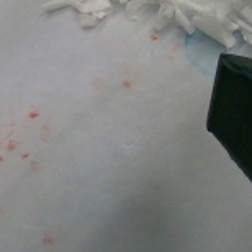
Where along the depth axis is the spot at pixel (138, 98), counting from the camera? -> It's 160mm away.
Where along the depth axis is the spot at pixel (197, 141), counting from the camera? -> It's 146mm away.
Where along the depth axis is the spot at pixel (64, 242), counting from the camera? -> It's 134mm away.
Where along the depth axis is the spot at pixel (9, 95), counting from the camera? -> It's 173mm away.
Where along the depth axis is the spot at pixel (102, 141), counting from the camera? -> It's 152mm away.
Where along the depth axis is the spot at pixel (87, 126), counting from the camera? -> It's 157mm away.
